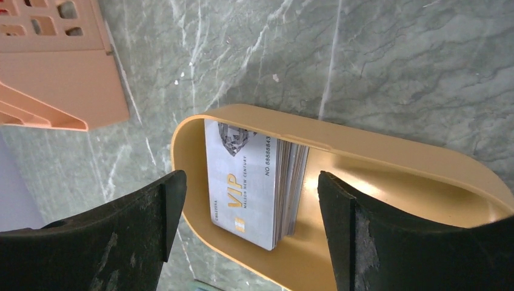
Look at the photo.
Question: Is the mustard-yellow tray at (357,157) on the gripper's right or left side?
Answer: Right.

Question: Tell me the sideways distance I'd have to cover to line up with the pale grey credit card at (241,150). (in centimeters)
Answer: 0.7 cm to the left.

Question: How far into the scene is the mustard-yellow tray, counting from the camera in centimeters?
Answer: 11.1 cm.

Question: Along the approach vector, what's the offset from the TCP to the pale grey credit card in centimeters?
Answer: 1.8 cm.

